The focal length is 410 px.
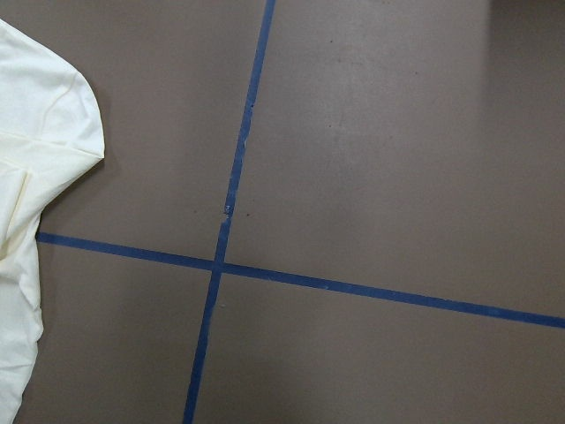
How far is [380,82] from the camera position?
0.447m

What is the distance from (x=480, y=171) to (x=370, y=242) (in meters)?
0.141

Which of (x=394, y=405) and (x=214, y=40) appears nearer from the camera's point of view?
(x=394, y=405)

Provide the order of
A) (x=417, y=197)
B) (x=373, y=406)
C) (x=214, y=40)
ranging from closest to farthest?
(x=373, y=406) < (x=417, y=197) < (x=214, y=40)

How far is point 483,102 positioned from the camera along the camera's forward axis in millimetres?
444

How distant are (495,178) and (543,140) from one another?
0.070 metres

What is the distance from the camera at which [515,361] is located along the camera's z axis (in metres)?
0.400

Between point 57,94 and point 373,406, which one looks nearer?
point 373,406

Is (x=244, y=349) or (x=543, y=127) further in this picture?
(x=543, y=127)

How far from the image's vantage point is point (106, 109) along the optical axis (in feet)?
1.447

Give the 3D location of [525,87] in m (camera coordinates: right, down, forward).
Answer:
(0.266, -0.136, 0.447)

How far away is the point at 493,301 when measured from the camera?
1.343 ft

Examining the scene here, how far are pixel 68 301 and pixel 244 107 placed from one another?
268 millimetres

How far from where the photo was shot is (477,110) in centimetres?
44.2

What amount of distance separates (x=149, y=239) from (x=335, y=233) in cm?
19.0

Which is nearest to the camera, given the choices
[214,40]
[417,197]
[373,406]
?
[373,406]

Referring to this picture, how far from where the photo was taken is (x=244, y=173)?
1.408 ft

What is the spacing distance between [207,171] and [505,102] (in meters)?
0.331

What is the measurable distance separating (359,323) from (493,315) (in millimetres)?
135

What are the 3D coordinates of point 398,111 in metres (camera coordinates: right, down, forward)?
(0.124, -0.107, 0.442)

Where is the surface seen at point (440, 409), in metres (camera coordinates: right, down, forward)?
(0.152, 0.191, 0.392)

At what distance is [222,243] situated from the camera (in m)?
0.417

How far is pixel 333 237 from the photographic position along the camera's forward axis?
419mm
